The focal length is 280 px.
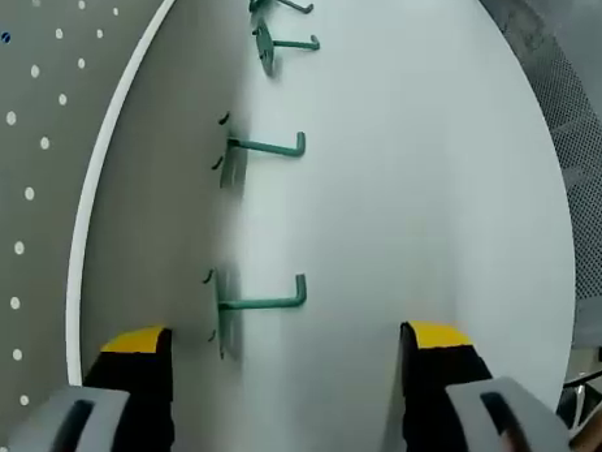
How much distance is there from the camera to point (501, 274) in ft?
0.442

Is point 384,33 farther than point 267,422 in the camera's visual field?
Yes

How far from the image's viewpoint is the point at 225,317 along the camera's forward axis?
12.4 centimetres

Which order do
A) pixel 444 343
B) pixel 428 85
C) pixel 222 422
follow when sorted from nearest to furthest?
pixel 444 343 → pixel 222 422 → pixel 428 85

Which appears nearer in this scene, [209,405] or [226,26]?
[209,405]

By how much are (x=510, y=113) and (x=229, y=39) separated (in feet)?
0.746

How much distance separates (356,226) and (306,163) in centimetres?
4.2

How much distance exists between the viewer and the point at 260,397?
11.6cm

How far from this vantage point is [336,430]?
0.114m

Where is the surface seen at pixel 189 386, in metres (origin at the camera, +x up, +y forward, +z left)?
(-0.083, 0.114, 0.055)

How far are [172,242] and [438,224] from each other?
14.2 centimetres

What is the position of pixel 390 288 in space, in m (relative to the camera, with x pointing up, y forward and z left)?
(-0.032, 0.131, -0.045)

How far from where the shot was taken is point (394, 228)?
137mm

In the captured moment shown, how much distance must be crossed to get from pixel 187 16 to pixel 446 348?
27.4 cm

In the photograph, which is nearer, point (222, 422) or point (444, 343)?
point (444, 343)

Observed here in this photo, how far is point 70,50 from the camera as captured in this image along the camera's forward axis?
0.082 metres

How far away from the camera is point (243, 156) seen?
5.52 inches

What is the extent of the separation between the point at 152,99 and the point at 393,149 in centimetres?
15.3

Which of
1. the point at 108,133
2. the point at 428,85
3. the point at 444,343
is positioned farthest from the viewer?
the point at 428,85

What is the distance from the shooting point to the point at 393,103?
15.3 centimetres

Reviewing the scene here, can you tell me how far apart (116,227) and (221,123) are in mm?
83

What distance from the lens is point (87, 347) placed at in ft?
0.367

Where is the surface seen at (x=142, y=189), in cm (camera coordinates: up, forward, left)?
(1.9, 13.3, 8.7)
